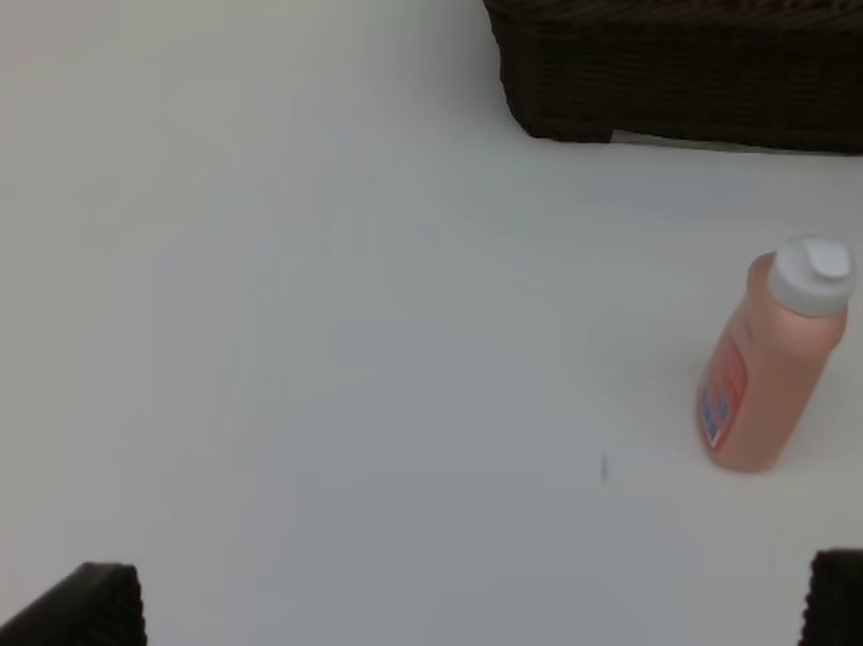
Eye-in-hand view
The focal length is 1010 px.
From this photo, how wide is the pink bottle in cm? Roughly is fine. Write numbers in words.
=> four centimetres
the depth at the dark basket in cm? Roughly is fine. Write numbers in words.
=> forty-six centimetres
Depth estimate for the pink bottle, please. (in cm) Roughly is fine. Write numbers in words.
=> thirty-five centimetres
